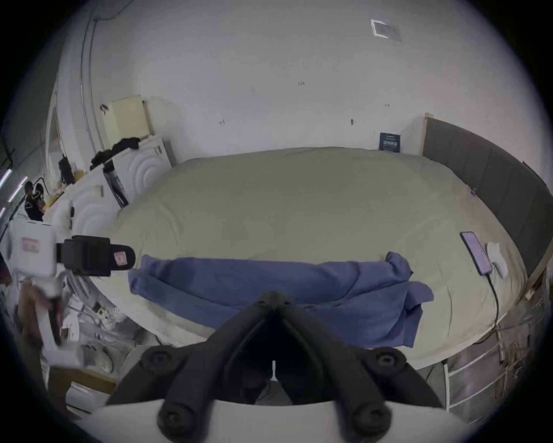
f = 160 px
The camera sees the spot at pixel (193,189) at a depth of 70.8cm.
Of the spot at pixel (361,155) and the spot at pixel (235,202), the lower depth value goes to the spot at pixel (235,202).
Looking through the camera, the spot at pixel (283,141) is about 112.1cm away.
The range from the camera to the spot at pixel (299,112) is 96.7cm.
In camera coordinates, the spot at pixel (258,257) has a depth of 35.9cm.
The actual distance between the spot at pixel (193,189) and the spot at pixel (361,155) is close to 92.9cm.
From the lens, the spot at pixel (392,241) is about 33.8cm away.
